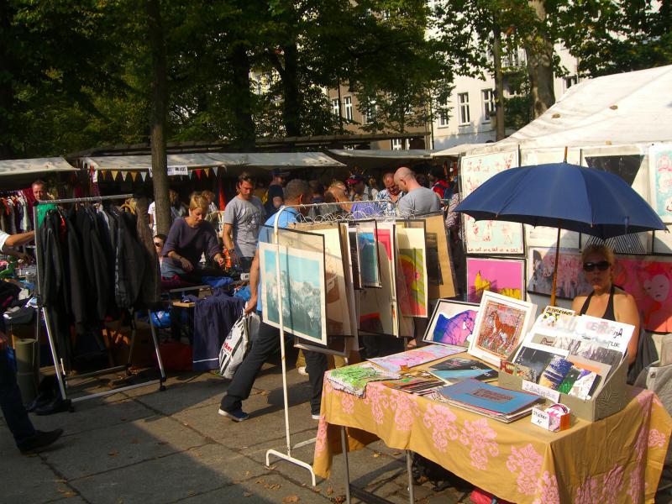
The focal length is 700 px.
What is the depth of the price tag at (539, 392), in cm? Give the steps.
Edge pixels: (521, 383), (559, 398)
True span ≈ 19.1 cm
Span in the image = √((559 − 521)² + (398 − 383)²) = 41 px
Depth = focal length × true span / span in the image = 700 × 19.1 / 41 = 326.1 cm
